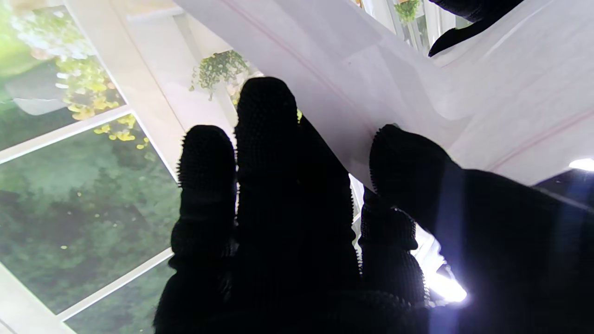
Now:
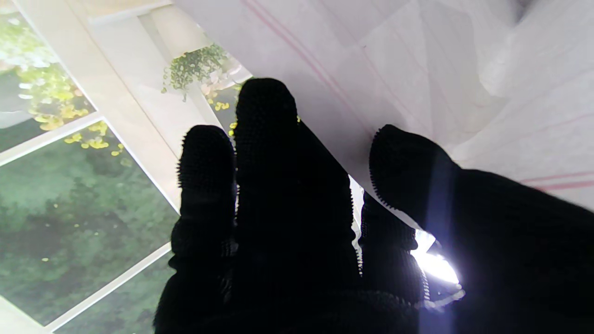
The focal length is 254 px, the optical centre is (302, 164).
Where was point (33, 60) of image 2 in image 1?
[72, 51]
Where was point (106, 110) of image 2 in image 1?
[135, 104]
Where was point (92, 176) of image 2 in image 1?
[116, 168]
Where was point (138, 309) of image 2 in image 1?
[148, 305]
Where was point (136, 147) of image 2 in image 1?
[160, 142]
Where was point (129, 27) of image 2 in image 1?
[164, 26]
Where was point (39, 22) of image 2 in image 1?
[81, 15]
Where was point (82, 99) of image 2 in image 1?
[114, 92]
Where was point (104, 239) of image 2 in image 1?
[121, 231]
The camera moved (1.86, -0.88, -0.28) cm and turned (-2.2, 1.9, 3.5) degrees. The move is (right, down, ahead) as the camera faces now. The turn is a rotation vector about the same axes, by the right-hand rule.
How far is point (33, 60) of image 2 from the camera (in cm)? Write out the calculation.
Same point in image 1: (72, 51)
Lens distortion: too large to triangulate
Estimated depth ≈ 29.3 cm
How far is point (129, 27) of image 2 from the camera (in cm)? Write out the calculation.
Same point in image 1: (164, 26)
Lens distortion: small
With the camera's turn undone = (164, 26) rotated by (2.2, -1.9, -3.5) degrees = (141, 20)
Shift in x = 141 - 129 = 12 px
Pixels from centre = 141 - 302 = -161 px
Depth = (focal length * move right - pixels from centre * move ahead) / shift = (254 * 1.86 - (-161) * (-0.28)) / 12 = (472.44 - 45.08) / 12 = 427.36 / 12 = 35.6 cm
